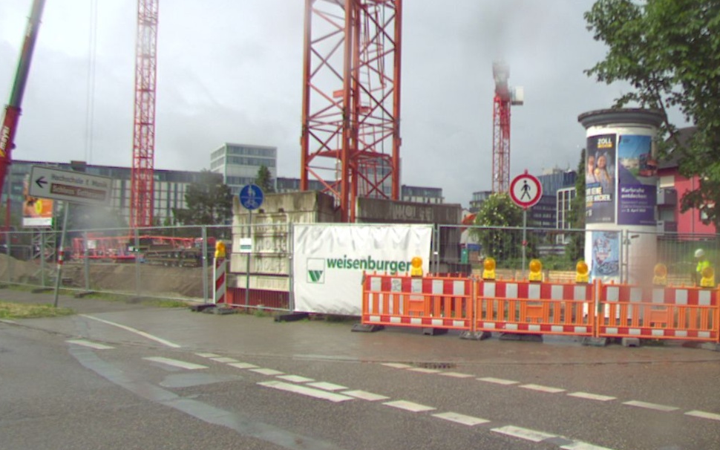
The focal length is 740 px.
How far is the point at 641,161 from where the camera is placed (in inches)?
519

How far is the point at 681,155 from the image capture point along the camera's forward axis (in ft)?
48.9

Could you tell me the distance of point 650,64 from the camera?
46.5 feet

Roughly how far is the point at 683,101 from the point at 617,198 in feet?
13.9

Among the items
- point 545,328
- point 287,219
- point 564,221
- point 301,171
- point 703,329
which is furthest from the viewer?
point 564,221

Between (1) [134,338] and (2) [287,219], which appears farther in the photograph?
(2) [287,219]

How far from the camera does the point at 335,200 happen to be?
67.3 ft

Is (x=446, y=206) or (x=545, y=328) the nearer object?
(x=545, y=328)

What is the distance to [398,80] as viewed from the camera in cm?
2152

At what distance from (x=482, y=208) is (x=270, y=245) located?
39.9 m

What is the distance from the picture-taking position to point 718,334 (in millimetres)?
12014

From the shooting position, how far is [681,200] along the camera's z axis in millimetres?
14868

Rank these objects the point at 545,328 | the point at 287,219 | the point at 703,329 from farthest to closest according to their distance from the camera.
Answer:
1. the point at 287,219
2. the point at 703,329
3. the point at 545,328

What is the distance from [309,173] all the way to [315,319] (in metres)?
6.64

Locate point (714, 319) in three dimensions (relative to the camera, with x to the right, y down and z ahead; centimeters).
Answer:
(721, 189, 1430)

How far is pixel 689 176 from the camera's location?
14721 millimetres

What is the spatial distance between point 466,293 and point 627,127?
4.24 m

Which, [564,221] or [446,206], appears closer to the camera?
[446,206]

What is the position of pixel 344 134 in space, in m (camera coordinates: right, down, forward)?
(-0.38, -2.36, 20.20)

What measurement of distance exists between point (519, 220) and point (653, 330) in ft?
153

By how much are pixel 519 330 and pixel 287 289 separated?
773 centimetres

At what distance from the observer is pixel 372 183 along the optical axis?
21.6 meters

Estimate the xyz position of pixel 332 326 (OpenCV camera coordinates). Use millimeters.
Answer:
(-483, 1912, 14559)
